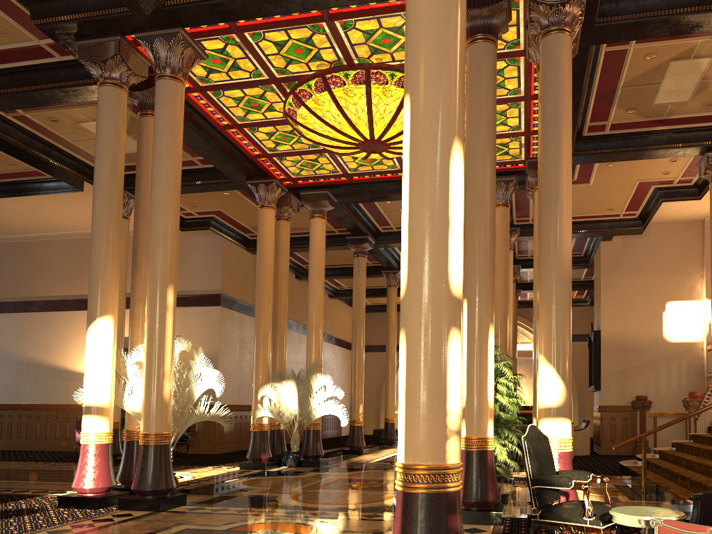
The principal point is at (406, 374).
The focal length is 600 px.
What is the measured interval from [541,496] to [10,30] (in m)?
9.03

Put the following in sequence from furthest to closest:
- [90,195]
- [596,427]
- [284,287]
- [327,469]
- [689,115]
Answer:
1. [596,427]
2. [90,195]
3. [284,287]
4. [327,469]
5. [689,115]

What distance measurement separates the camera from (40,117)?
10404mm

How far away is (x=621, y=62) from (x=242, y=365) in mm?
12665

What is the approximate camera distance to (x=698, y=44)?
8.23 meters

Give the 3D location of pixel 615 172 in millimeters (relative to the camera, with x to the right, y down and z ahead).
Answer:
(4391, -4251, 12726)

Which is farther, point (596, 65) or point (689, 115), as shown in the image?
point (689, 115)

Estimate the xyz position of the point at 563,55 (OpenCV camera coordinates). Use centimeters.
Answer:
(170, -348, 659)

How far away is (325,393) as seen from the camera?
12.5 m

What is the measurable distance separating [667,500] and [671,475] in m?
1.12

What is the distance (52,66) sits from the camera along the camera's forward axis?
8748mm

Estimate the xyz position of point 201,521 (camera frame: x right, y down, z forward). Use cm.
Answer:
(-216, 158, 652)

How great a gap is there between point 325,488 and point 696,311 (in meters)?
11.9

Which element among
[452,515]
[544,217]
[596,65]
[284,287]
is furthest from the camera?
[284,287]

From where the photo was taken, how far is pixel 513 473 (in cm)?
1158

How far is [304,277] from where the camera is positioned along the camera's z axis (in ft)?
70.9

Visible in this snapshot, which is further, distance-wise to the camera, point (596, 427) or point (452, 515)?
point (596, 427)

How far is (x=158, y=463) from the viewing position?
23.9 feet

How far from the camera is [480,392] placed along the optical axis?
6.54 metres

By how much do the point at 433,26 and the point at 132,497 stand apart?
245 inches

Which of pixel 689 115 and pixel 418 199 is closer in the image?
pixel 418 199

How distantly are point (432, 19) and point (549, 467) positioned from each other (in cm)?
345

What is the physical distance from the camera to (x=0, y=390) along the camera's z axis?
17.7 meters
